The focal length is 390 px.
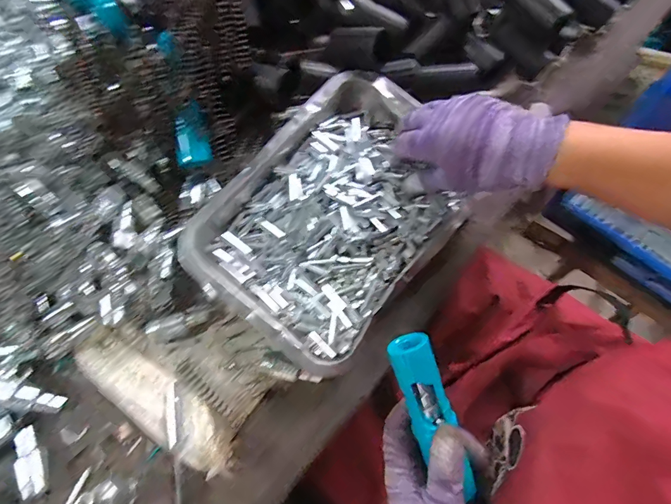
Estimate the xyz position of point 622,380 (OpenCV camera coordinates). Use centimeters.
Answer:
(16.6, 7.5, 22.3)

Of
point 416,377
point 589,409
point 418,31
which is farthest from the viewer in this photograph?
point 418,31

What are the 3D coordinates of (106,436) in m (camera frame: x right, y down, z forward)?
(-0.191, 0.154, 0.321)

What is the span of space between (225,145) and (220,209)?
0.257 feet

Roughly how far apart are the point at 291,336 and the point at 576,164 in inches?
9.97

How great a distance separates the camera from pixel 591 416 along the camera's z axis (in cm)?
21.8

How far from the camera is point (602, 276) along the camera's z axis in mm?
616

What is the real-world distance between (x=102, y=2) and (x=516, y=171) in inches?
15.22

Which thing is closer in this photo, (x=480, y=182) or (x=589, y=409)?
(x=589, y=409)

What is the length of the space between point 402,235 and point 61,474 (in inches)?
13.69

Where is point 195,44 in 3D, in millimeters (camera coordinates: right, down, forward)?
(-127, -189, 350)

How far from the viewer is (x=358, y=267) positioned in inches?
13.43

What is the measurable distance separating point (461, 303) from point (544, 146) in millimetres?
240

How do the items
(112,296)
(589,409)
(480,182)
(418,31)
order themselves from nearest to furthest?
1. (589,409)
2. (480,182)
3. (112,296)
4. (418,31)

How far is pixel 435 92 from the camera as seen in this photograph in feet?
1.30

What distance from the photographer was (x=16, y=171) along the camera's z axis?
0.34 m

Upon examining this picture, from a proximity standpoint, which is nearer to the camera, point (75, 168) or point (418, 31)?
point (75, 168)

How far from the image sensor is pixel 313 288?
1.108 feet

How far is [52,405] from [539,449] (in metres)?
0.38

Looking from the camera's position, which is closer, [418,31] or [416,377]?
[416,377]

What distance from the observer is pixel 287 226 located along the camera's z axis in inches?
13.72

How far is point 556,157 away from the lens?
0.28m

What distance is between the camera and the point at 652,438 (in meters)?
0.19
